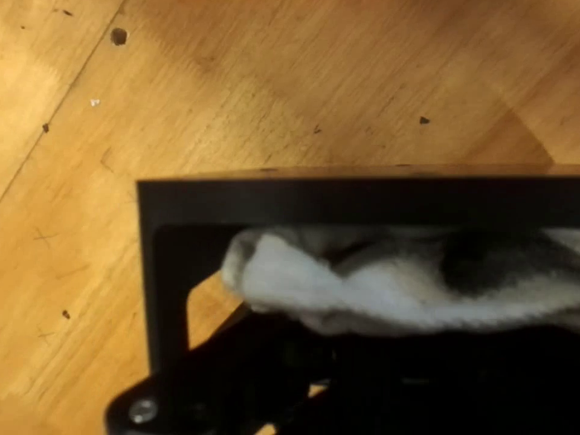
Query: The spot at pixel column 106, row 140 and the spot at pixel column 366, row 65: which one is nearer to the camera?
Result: Going with the spot at pixel column 366, row 65.
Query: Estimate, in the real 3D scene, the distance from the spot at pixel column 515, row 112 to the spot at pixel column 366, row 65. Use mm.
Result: Approximately 71 mm.
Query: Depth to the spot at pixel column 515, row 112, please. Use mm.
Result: The camera is 204 mm from the spot at pixel column 515, row 112.
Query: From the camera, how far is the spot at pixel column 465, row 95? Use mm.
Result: I'd estimate 207 mm.
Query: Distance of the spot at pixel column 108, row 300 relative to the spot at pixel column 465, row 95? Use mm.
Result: Around 223 mm.
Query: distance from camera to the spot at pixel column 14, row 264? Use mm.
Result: 271 mm, roughly.
